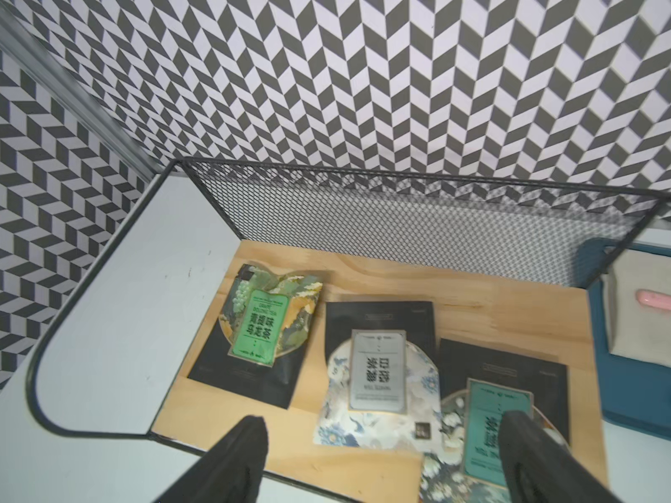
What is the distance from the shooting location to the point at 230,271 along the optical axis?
0.26 meters

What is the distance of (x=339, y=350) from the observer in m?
0.20

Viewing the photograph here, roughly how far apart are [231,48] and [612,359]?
600 mm

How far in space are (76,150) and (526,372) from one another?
0.76 m

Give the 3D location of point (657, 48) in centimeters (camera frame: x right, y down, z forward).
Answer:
(30.5, -18.1, 24.8)

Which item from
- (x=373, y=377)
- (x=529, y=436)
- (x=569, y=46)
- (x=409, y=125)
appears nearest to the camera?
(x=529, y=436)

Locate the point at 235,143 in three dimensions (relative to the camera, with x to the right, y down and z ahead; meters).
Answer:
(-0.171, -0.174, 0.508)

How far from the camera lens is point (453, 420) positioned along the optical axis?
168 mm

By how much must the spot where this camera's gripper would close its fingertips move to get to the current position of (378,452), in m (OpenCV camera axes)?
(0.015, 0.064, 0.080)

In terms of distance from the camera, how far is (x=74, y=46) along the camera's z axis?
44.8 centimetres

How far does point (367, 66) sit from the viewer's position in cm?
34.8

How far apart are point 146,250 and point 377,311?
47.6 centimetres

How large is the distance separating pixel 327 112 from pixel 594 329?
0.45 metres

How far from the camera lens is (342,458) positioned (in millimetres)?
175

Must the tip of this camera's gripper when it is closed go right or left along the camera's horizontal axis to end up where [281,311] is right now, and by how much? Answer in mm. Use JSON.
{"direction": "left", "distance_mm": 53}

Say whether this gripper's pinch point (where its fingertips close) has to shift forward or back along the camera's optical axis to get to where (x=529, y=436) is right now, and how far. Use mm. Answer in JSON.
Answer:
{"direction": "back", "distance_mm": 25}

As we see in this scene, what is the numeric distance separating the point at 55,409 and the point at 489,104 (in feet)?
2.25

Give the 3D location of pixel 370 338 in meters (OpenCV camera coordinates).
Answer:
(0.026, 0.059, 0.199)

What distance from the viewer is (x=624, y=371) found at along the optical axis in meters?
0.31

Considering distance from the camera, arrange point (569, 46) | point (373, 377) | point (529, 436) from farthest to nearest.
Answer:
point (569, 46) → point (373, 377) → point (529, 436)

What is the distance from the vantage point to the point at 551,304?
0.19 m

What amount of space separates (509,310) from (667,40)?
11.37 inches

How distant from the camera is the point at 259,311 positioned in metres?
0.23

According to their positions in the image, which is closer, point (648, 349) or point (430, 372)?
point (430, 372)

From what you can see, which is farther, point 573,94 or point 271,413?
point 573,94

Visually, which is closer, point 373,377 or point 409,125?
point 373,377

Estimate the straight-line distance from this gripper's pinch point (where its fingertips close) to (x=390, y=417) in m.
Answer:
0.10
